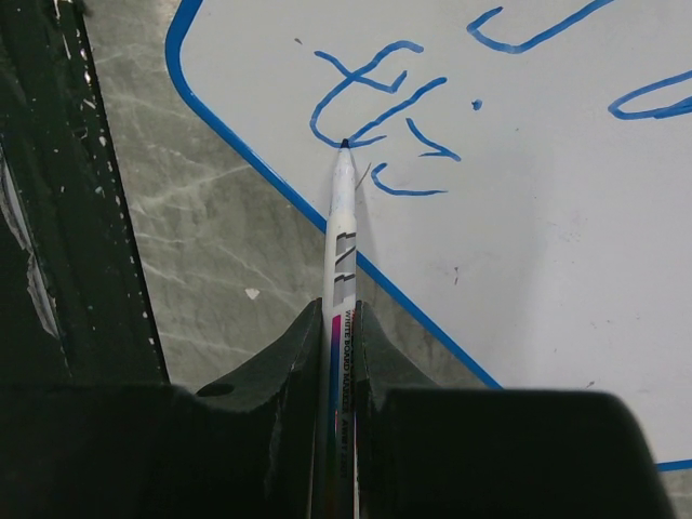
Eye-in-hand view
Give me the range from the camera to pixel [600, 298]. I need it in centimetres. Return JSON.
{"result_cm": 16.7}
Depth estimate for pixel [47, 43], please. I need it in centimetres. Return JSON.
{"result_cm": 25.4}
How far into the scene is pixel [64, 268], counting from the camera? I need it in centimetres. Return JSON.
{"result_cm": 28.8}
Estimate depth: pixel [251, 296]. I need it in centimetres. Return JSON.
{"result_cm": 31.0}
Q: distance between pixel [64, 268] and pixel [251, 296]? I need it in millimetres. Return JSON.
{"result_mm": 127}
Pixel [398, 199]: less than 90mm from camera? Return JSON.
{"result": false}
